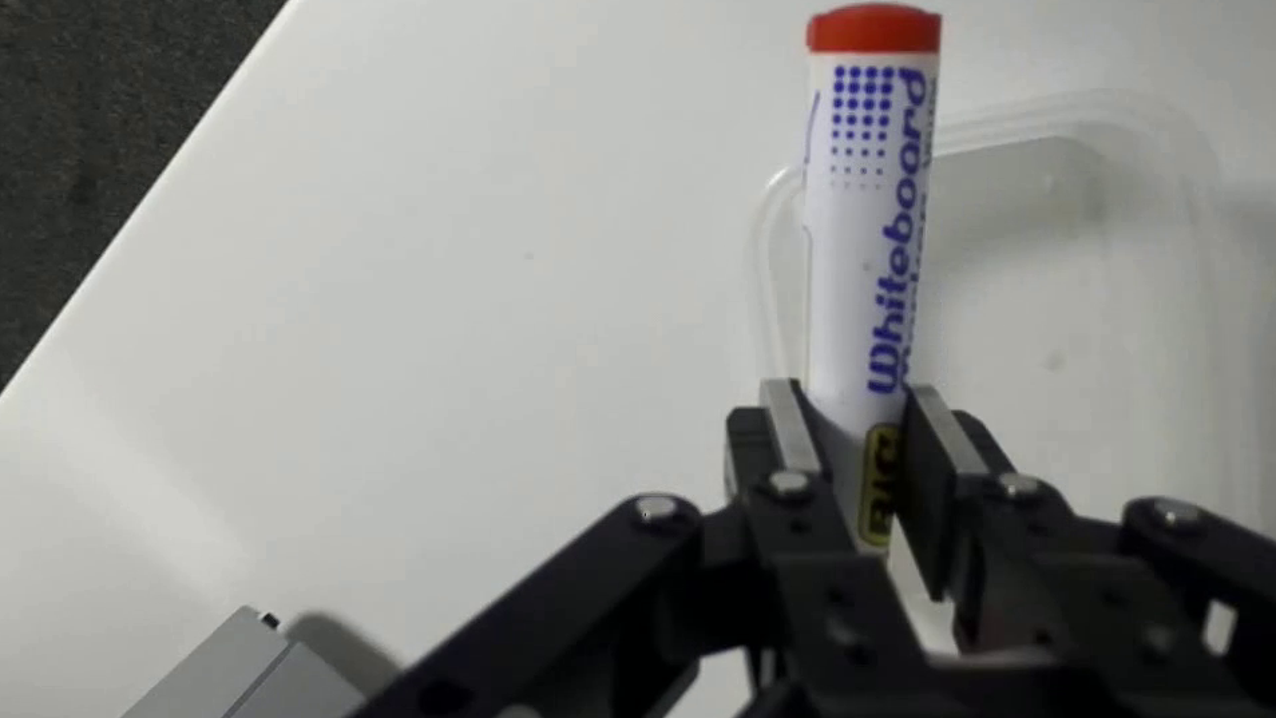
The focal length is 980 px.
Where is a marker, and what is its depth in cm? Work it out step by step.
Position in the image: (871, 38)
Endpoints: (809, 273), (920, 280)
Apparent size = sqrt((920 - 809)^2 + (280 - 273)^2) = 111 px
Real size ≈ 1.7 cm
Depth = focal length * real size / apparent size = 980 * 1.7 / 111 = 15.0 cm
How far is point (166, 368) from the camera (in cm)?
34.5
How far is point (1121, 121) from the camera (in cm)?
27.2
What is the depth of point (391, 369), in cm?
33.1
